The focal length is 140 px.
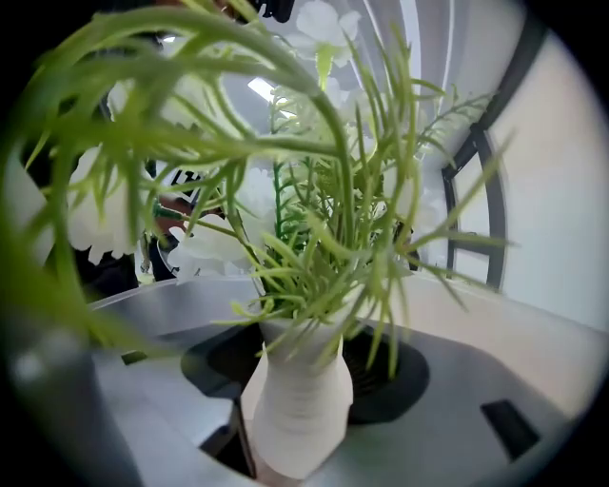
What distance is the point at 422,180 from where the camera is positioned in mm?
1383

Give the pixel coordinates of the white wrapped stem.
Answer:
[300,400]
